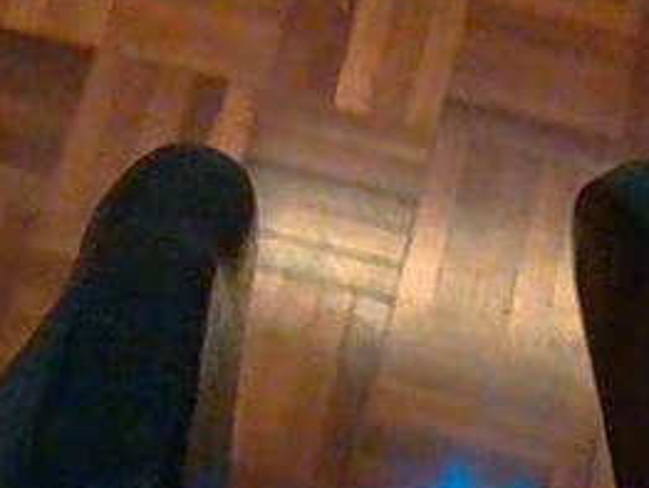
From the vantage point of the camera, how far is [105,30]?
694 mm

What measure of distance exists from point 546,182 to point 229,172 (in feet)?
1.89

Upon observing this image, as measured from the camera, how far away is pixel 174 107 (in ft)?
2.25

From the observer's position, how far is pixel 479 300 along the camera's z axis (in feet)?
2.15

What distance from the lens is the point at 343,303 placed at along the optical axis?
660 mm

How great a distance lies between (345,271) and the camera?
2.174ft

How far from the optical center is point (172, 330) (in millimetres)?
73

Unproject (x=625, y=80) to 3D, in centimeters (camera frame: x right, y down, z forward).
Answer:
(20.7, -11.3, 67.2)

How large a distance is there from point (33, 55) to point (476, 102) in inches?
12.26

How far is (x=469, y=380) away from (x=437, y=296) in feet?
0.19

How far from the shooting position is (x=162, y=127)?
2.240 feet

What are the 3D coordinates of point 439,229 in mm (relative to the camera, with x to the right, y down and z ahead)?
(77, -11, 664)

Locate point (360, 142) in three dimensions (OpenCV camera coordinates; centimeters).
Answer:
(2.5, -7.0, 67.5)

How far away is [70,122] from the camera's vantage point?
686mm

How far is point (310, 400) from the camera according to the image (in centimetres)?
65.2
